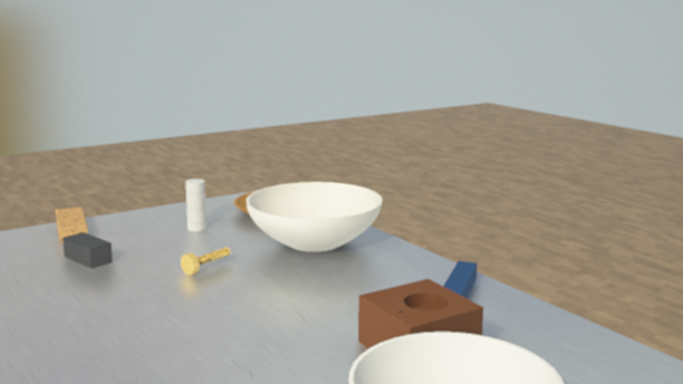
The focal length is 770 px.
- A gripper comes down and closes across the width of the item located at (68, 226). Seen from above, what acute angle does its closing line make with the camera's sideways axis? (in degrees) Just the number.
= 22
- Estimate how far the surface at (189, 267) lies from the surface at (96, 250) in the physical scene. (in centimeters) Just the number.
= 11
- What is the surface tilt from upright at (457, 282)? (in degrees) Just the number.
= 90
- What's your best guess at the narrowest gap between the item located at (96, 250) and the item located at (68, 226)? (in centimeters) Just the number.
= 4
